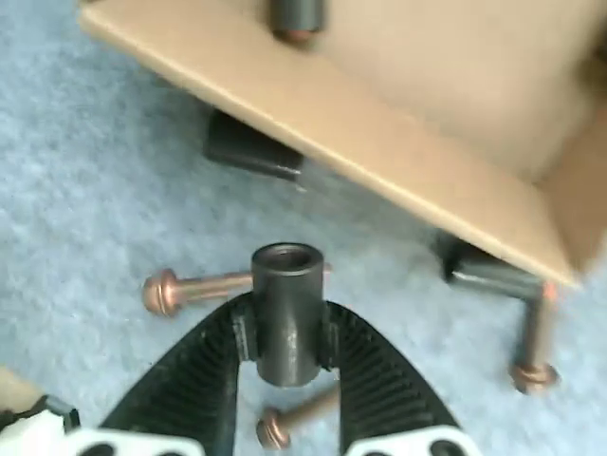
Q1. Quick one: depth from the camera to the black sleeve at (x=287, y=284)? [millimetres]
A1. 104 mm.

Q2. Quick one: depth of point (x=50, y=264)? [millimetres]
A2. 181 mm.

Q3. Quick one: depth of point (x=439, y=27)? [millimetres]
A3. 140 mm.

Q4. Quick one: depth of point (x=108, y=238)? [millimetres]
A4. 176 mm.

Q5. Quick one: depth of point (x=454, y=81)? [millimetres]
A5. 146 mm.

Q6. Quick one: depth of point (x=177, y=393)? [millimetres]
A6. 85 mm.

